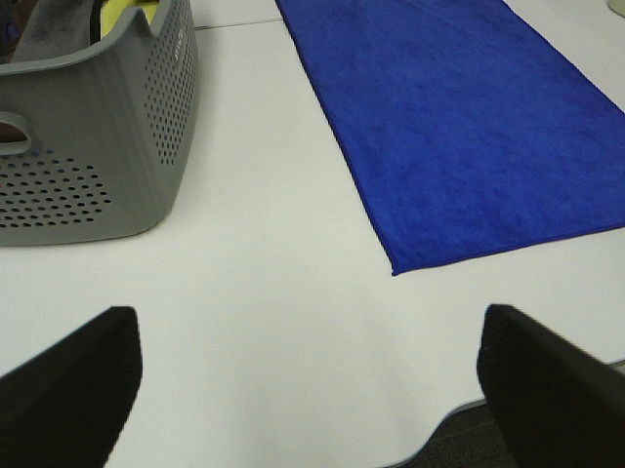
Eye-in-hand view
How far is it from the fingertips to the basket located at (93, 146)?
0.297 m, roughly.
